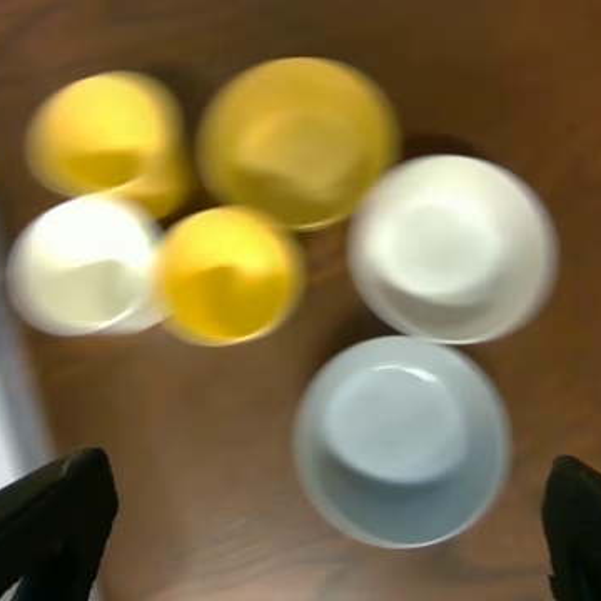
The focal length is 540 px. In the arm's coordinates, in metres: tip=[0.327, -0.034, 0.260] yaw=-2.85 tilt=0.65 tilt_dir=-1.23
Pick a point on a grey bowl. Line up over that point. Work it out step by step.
Grey bowl: pixel (401, 515)
Spot straight below the gripper: (335, 439)
Gap right in the image ≈ 0.040 m
Gap up in the image ≈ -0.043 m
Image right, in the arm's axes = (cos(yaw), sin(yaw)) = (cos(-2.85), sin(-2.85)) = (-0.958, -0.287)
Image up, in the arm's axes = (-sin(yaw), cos(yaw)) = (0.287, -0.958)
Move = gap right * image right + gap up * image up = 0.040 * (-0.958, -0.287) + (-0.043) * (0.287, -0.958) = (-0.051, 0.030) m
Goal = tip + move = (0.327, -0.034) + (-0.051, 0.030) = (0.276, -0.004) m
Length of the move = sqrt((-0.051)^2 + 0.030^2) = 0.059 m
Already lined up (within 0.02 m)? 0.059 >= 0.02, so no
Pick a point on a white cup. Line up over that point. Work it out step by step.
White cup: pixel (82, 256)
Spot straight below the gripper: (335, 439)
Gap right in the image ≈ -0.160 m
Gap up in the image ≈ 0.112 m
Image right, in the arm's axes = (cos(yaw), sin(yaw)) = (cos(-2.85), sin(-2.85)) = (-0.958, -0.287)
Image up, in the arm's axes = (-sin(yaw), cos(yaw)) = (0.287, -0.958)
Move = gap right * image right + gap up * image up = -0.160 * (-0.958, -0.287) + 0.112 * (0.287, -0.958) = (0.185, -0.061) m
Goal = tip + move = (0.327, -0.034) + (0.185, -0.061) = (0.512, -0.095) m
Length of the move = sqrt(0.185^2 + (-0.061)^2) = 0.195 m
Already lined up (within 0.02 m)? 0.195 >= 0.02, so no
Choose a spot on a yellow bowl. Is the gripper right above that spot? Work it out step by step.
Yellow bowl: pixel (297, 131)
Spot straight below the gripper: (335, 439)
Gap right in the image ≈ -0.029 m
Gap up in the image ≈ 0.220 m
Image right, in the arm's axes = (cos(yaw), sin(yaw)) = (cos(-2.85), sin(-2.85)) = (-0.958, -0.287)
Image up, in the arm's axes = (-sin(yaw), cos(yaw)) = (0.287, -0.958)
Move = gap right * image right + gap up * image up = -0.029 * (-0.958, -0.287) + 0.220 * (0.287, -0.958) = (0.091, -0.202) m
Goal = tip + move = (0.327, -0.034) + (0.091, -0.202) = (0.418, -0.236) m
Length of the move = sqrt(0.091^2 + (-0.202)^2) = 0.222 m
Lined up (within 0.02 m)? 0.222 >= 0.02, so no
